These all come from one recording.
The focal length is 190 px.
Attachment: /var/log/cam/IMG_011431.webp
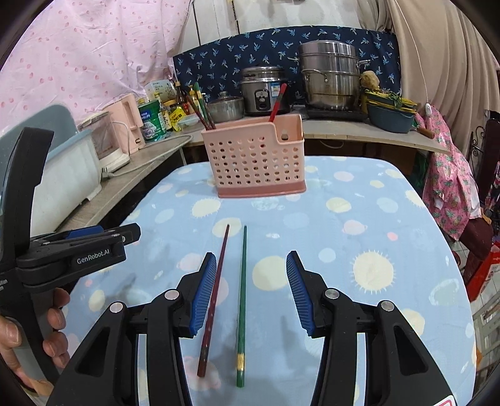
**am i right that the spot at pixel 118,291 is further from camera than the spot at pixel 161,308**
yes

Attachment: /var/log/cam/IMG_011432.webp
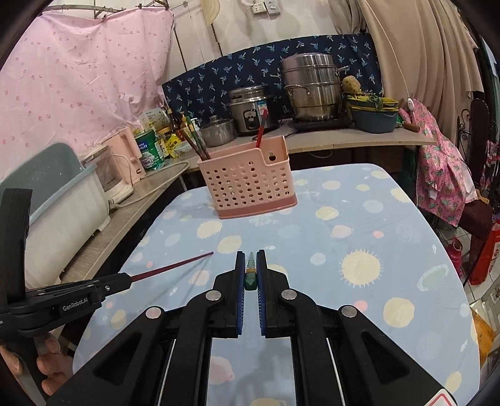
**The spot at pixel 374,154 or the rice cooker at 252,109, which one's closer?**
the spot at pixel 374,154

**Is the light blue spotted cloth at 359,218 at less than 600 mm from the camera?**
yes

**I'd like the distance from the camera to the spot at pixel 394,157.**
about 678 mm

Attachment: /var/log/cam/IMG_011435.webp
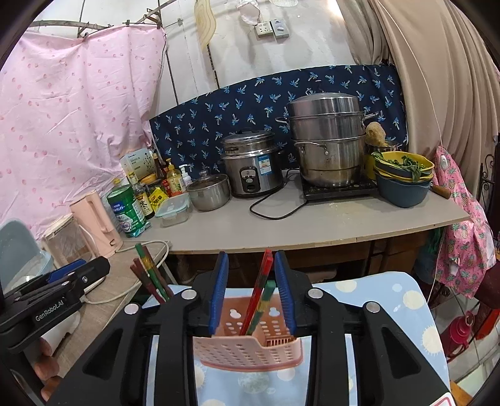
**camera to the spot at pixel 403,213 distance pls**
about 480 mm

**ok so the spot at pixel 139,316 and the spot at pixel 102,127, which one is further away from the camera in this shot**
the spot at pixel 102,127

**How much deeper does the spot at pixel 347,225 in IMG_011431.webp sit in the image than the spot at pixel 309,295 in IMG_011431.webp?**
about 208 mm

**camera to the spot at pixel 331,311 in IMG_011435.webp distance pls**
about 65 mm

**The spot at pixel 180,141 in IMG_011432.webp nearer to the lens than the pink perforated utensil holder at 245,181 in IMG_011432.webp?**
no

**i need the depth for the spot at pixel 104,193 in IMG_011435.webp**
about 720 mm

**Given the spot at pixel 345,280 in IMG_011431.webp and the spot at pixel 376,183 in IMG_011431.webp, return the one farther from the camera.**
the spot at pixel 376,183 in IMG_011431.webp

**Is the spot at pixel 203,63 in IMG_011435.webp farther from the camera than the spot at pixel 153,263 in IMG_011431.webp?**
yes

